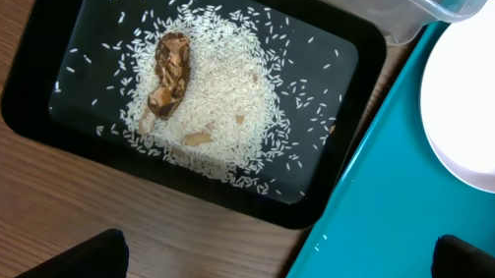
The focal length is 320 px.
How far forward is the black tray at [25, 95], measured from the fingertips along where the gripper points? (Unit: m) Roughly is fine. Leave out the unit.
0.18

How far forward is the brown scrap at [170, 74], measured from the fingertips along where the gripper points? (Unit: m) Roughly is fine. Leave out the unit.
0.19

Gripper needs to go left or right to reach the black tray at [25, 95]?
left

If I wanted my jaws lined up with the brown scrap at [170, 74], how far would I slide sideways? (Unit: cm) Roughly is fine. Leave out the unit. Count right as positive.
-9

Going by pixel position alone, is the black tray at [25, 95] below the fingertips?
no

